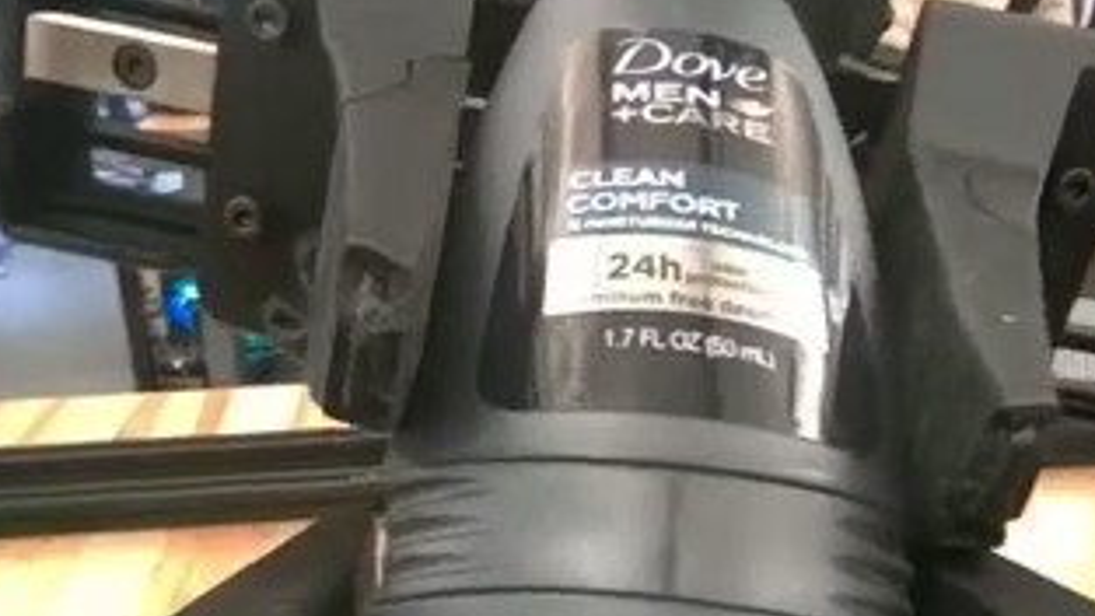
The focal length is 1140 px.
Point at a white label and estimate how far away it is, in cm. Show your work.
Position in the image: (613, 274)
Edges: (546, 265), (823, 305)
Apparent size = √((823 - 546)² + (305 - 265)²) = 280 px
Actual size ≈ 2.4 cm
Distance from the camera = focal length · actual size / apparent size = 1140 · 2.4 / 280 = 9.8 cm
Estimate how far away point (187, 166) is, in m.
0.170
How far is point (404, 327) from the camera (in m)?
0.091
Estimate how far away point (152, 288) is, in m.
2.475
